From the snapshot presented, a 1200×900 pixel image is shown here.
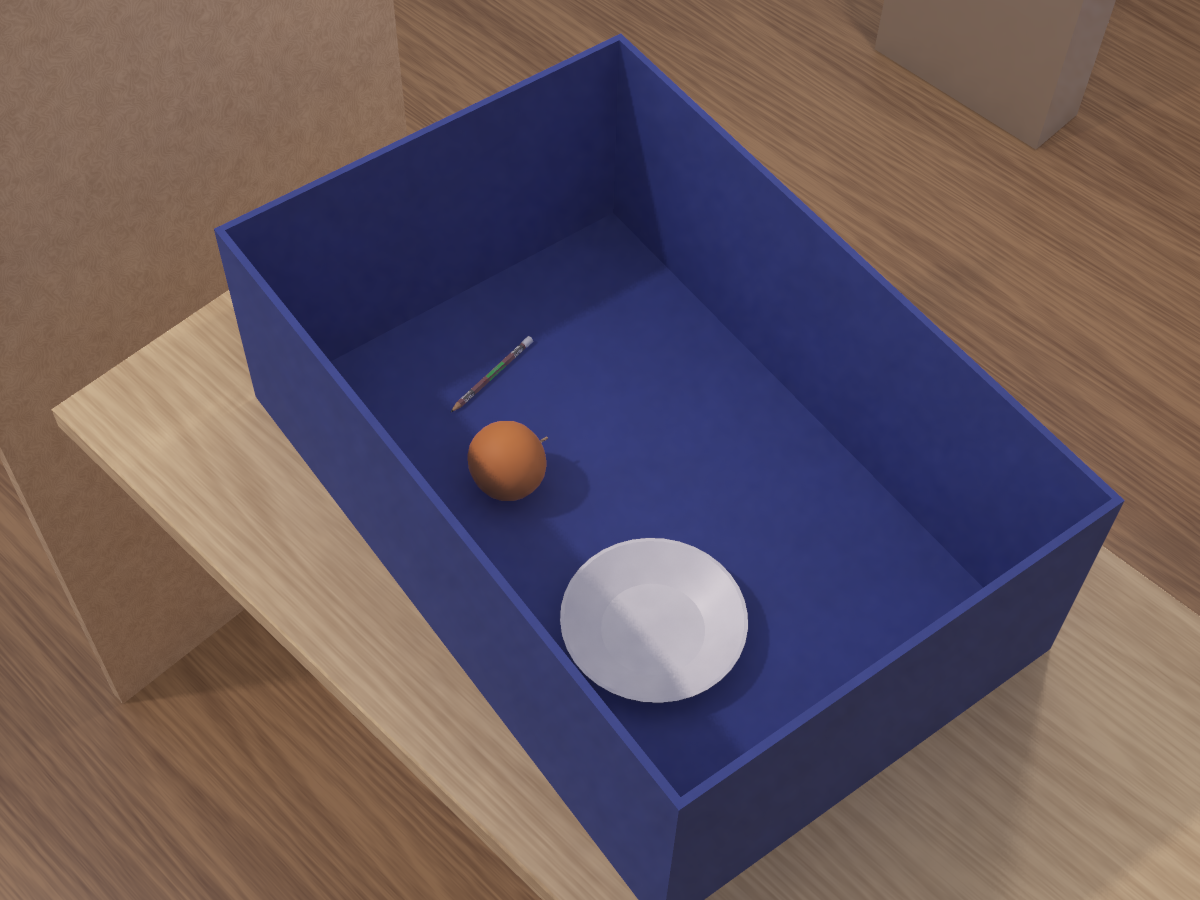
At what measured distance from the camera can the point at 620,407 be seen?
149.3cm

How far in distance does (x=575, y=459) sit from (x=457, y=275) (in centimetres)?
22.0

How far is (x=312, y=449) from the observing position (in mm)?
1408

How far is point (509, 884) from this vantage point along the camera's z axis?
2.075 m

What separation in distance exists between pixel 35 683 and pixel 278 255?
1086 millimetres

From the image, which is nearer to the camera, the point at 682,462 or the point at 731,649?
the point at 731,649

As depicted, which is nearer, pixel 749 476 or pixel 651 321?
pixel 749 476

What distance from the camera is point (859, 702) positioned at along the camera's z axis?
3.688 ft

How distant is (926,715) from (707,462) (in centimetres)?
31.4

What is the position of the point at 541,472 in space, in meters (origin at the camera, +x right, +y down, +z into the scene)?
(-0.049, 0.019, 1.402)

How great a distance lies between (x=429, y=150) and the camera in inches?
55.09

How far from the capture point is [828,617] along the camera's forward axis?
1373mm

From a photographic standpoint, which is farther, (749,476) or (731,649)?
(749,476)

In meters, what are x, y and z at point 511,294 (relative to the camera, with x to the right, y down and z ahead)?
(-0.083, -0.146, 1.567)

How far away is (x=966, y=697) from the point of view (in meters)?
1.301

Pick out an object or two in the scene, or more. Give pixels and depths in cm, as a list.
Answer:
- pencil (493,373): 150.4 cm

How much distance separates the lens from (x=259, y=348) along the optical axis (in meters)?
1.388

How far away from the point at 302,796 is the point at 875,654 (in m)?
1.028
